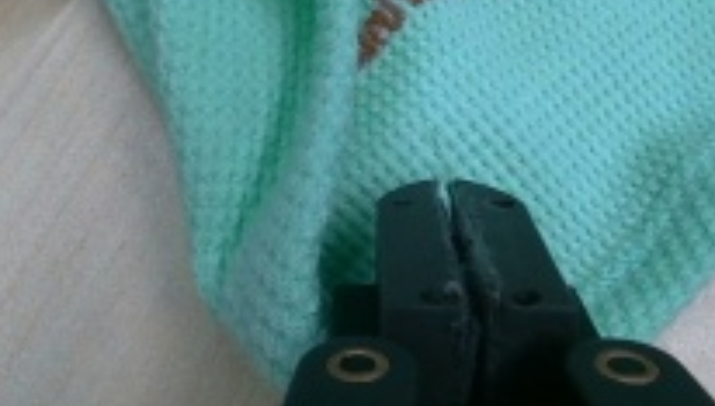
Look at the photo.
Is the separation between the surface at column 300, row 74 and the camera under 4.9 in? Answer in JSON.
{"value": true}
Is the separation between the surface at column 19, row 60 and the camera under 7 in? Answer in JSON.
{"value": true}
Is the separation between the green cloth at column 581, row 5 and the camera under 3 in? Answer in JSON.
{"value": false}
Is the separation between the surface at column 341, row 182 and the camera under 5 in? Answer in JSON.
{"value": true}
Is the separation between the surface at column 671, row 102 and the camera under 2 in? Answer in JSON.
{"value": false}
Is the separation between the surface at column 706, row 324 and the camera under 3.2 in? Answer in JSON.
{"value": false}
